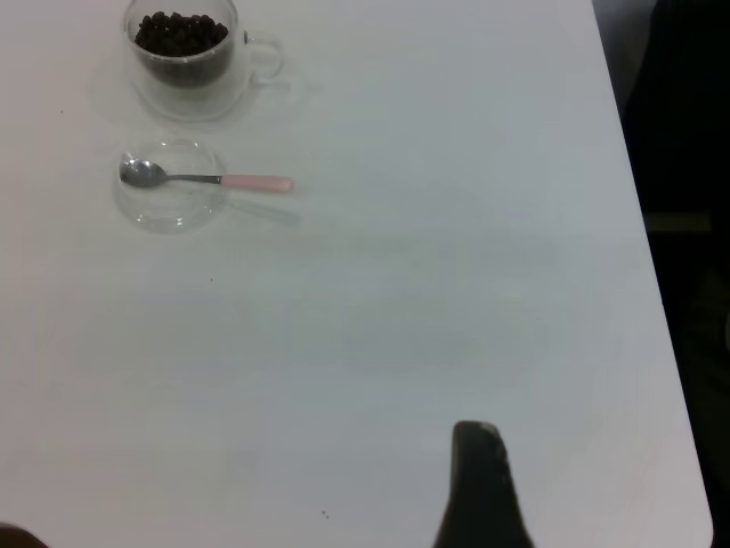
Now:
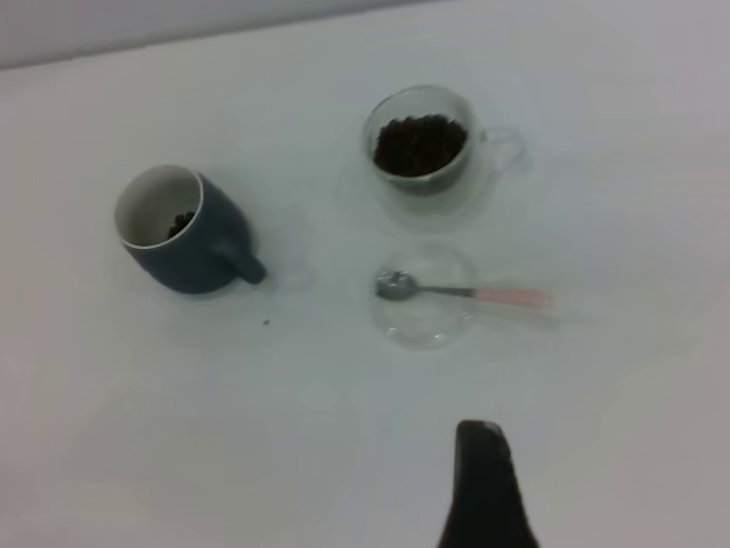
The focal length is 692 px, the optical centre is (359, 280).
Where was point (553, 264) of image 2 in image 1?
[299, 170]
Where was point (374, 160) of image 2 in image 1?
[134, 41]
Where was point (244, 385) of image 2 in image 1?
out of view
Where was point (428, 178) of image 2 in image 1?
[187, 60]
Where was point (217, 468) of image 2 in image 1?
out of view
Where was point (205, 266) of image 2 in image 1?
out of view
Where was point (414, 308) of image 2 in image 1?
[160, 195]
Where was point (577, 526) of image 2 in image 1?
[293, 389]
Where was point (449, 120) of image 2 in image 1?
[215, 23]
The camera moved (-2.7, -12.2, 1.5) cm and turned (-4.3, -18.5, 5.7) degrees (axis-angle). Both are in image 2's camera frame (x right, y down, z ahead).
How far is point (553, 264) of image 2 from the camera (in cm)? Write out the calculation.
Same point in image 1: (299, 170)
Lens distortion: small
Corrected for the turn = (299, 170) rotated by (4.3, 18.5, -5.7) degrees = (512, 108)
Disparity in y = 108 − 264 = -156 px
Pixels from centre = 108 − 280 = -172 px
Depth = (focal length × move down − pixels from centre × move ahead) ÷ disparity = (692 × (-12.2) − (-172) × 1.5) ÷ (-156) = (-8442.4 − (-258)) ÷ (-156) = -8184.4 ÷ (-156) = 52.5 cm
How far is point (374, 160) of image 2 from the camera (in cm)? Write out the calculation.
Same point in image 1: (134, 41)
Lens distortion: small
Corrected for the turn = (134, 41) rotated by (4.3, 18.5, -5.7) degrees = (338, 8)
Disparity in y = 8 − 160 = -152 px
Pixels from centre = 8 − 280 = -272 px
Depth = (focal length × move down − pixels from centre × move ahead) ÷ disparity = (692 × (-12.2) − (-272) × 1.5) ÷ (-152) = (-8442.4 − (-408)) ÷ (-152) = -8034.4 ÷ (-152) = 52.9 cm
